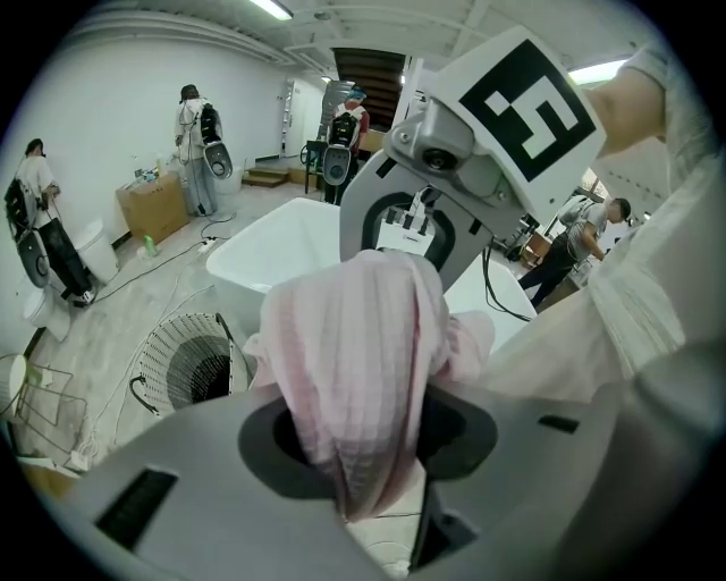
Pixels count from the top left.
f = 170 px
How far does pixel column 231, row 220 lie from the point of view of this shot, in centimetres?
162.9
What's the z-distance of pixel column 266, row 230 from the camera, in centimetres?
70.9
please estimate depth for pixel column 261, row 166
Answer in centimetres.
291.4
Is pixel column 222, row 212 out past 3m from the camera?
No.
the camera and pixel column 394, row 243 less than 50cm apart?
No.
